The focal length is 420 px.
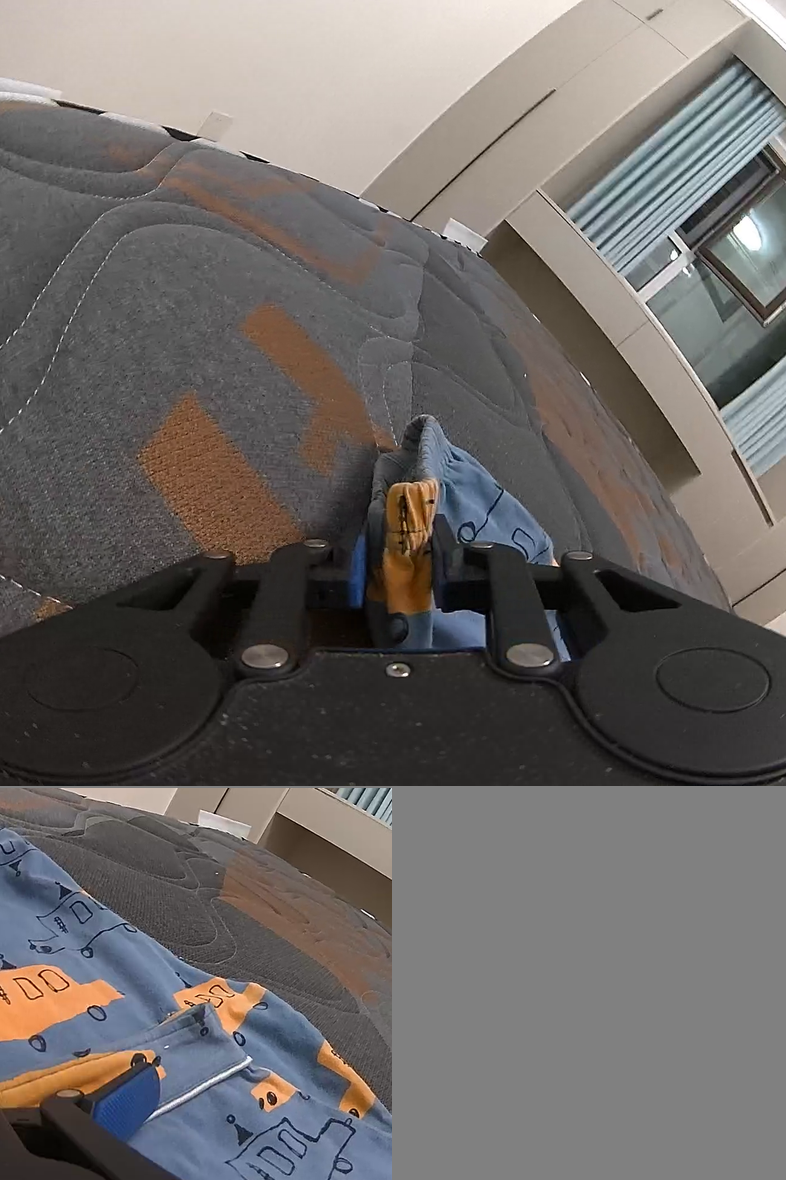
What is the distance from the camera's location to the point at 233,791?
1.885 meters

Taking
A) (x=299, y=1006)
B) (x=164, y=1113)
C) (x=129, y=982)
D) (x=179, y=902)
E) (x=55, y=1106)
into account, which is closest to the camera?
(x=55, y=1106)

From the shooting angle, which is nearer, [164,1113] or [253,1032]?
[164,1113]

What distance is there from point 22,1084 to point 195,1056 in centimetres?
9.0

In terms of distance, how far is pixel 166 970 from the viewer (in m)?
0.244

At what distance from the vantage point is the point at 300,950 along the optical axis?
49.1 centimetres

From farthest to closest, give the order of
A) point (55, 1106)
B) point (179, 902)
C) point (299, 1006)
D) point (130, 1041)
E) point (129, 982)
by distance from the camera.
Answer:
point (179, 902), point (299, 1006), point (129, 982), point (130, 1041), point (55, 1106)

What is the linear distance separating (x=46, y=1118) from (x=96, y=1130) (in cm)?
1.4

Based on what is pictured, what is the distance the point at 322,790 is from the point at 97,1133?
1928mm

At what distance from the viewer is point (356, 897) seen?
2022 mm

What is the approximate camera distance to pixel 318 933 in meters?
0.629

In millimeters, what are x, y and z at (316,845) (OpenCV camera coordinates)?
(614, -734, 2057)

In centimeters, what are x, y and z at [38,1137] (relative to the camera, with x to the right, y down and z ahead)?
(-3.8, 3.5, 8.8)

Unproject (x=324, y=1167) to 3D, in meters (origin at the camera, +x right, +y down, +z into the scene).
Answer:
(0.054, 0.084, 0.169)

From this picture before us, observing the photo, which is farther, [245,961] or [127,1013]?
[245,961]

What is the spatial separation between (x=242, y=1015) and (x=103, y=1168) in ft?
0.589

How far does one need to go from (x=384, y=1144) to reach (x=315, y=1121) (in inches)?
1.76

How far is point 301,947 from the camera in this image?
1.660 feet

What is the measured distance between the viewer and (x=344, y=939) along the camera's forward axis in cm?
70.0

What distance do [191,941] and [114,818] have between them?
387 millimetres

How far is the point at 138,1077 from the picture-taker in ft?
0.406

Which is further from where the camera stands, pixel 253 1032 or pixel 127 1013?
pixel 253 1032

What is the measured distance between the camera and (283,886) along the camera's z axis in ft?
2.836
